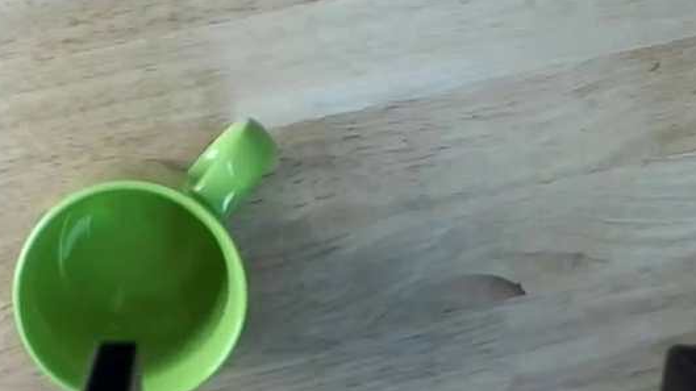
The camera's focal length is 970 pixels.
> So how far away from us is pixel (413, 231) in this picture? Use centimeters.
Around 45.7 centimeters
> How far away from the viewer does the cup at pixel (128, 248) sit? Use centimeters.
Around 42.9 centimeters
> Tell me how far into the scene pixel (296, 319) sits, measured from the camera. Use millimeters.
Around 453 millimeters
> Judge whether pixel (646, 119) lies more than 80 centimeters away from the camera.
No
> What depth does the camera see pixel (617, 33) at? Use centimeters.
Around 46.2 centimeters
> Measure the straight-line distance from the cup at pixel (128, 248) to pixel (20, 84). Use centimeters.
Around 8.7 centimeters
